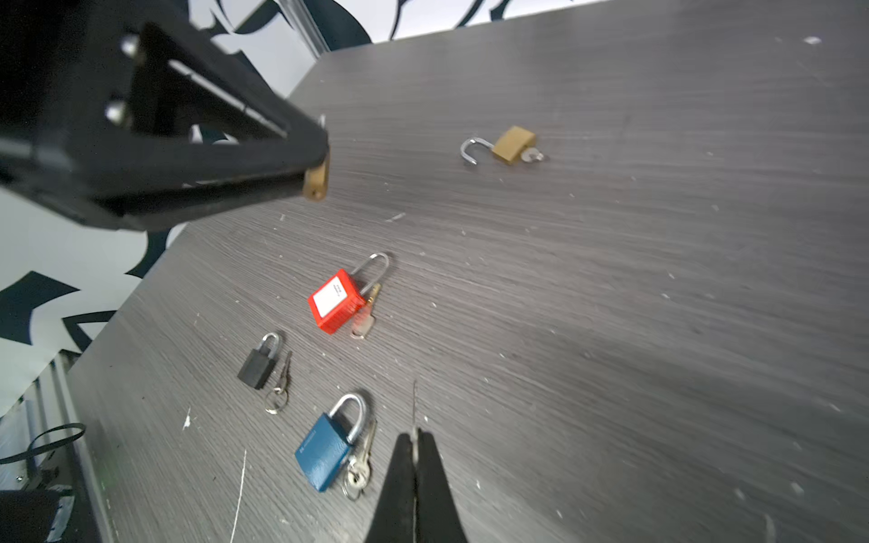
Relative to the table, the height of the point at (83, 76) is 217 mm.
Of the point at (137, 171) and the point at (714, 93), the point at (137, 171) is higher.
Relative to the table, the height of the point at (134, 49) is 214 mm.
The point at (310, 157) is 163 mm above the table.
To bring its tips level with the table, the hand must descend 123 mm.
